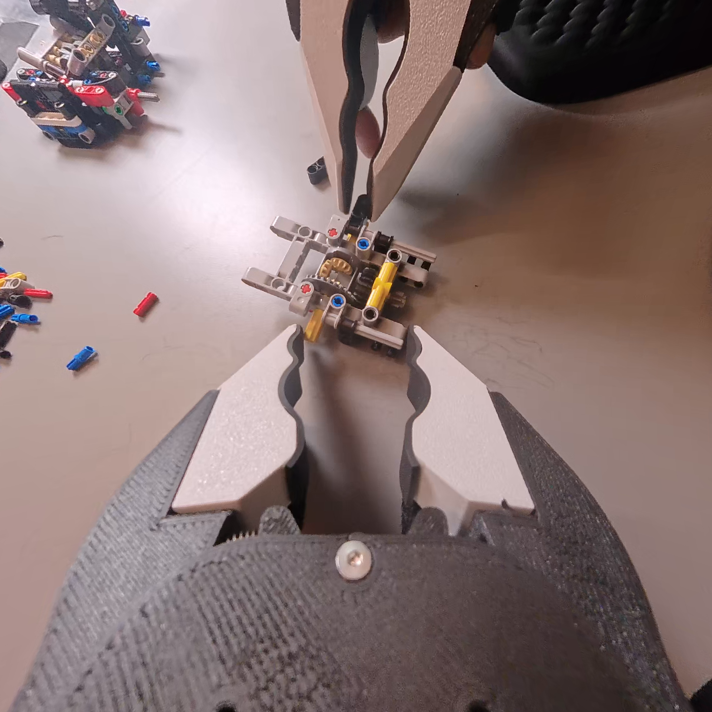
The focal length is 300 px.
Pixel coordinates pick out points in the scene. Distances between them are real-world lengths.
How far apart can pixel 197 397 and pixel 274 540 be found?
0.126m

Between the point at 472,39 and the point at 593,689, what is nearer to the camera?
the point at 593,689

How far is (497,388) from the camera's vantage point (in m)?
0.144

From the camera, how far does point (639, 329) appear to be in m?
0.145

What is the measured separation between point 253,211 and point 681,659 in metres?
0.285

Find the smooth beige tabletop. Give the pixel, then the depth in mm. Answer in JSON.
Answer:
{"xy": [577, 269], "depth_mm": 157}

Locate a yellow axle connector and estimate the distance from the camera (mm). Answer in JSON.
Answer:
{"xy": [382, 287], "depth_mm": 140}

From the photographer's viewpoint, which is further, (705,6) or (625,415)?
(705,6)

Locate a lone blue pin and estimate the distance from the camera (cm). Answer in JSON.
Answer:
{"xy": [81, 358], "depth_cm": 16.7}

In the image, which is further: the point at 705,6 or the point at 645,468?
the point at 705,6

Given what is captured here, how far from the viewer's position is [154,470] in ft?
0.225

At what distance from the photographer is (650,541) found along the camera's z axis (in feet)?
0.391

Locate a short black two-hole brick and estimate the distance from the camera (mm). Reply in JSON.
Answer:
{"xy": [316, 173], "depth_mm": 187}

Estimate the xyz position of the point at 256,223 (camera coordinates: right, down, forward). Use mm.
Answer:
(-63, -84, 189)

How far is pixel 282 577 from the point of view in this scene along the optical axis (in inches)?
1.89

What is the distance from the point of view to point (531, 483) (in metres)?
0.067

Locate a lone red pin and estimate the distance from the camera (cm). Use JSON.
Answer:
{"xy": [145, 304], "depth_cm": 17.4}

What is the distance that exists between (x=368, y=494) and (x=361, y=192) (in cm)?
17.4

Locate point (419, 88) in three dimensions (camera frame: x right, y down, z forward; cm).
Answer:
(2.4, -10.1, 11.2)

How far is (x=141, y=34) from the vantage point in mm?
240

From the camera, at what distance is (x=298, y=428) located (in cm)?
8.0

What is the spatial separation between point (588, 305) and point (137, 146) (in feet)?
1.037
